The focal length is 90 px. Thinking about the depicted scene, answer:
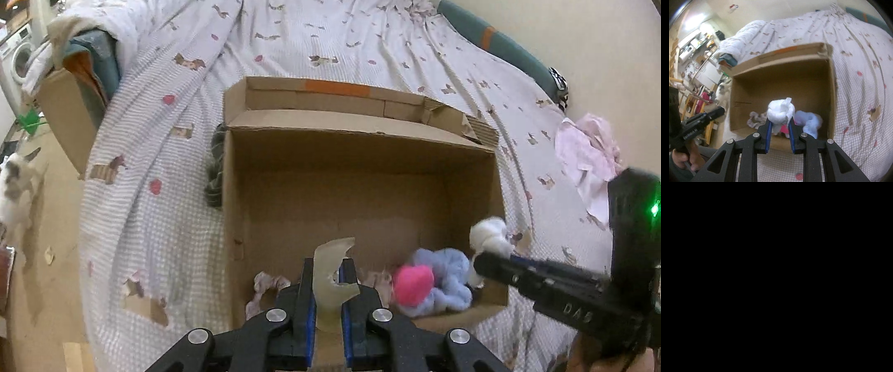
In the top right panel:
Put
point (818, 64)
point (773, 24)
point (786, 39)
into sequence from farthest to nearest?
point (773, 24) → point (786, 39) → point (818, 64)

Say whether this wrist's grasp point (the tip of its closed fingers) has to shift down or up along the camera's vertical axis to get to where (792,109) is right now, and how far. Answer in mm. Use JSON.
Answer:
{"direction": "up", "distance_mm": 21}

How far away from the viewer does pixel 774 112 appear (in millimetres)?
105

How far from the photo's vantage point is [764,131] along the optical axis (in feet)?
0.28

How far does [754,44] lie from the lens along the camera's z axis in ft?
1.97

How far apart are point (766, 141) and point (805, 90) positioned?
203mm

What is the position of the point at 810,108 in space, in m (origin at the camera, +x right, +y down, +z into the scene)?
(0.084, 0.031, 0.233)

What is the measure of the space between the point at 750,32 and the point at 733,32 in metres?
2.97

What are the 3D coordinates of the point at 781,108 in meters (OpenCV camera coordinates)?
(0.002, 0.014, 0.110)

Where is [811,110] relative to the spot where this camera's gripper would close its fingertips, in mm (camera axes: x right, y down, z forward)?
(86, 1, 101)

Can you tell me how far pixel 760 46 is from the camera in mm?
584

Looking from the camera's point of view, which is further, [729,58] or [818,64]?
[729,58]

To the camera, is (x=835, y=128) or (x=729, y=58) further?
(x=729, y=58)

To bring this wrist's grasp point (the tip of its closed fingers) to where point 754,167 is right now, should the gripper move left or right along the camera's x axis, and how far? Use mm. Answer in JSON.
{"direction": "left", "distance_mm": 19}

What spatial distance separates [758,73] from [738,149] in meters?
0.20

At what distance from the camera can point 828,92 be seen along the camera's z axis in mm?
201

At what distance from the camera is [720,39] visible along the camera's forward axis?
1.99 m

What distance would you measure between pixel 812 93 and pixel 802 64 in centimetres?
10.1

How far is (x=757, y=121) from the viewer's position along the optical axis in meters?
0.30

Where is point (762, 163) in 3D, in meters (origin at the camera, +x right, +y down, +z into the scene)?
(-0.059, 0.214, 0.214)

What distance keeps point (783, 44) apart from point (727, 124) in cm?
62.3

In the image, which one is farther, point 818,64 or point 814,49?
point 814,49

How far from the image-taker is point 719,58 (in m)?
0.45

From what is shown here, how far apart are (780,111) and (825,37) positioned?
0.55 m

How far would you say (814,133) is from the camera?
16.5 centimetres

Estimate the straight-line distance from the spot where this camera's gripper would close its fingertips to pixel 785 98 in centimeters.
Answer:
14.6

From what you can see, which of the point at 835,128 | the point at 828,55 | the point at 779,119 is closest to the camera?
the point at 779,119
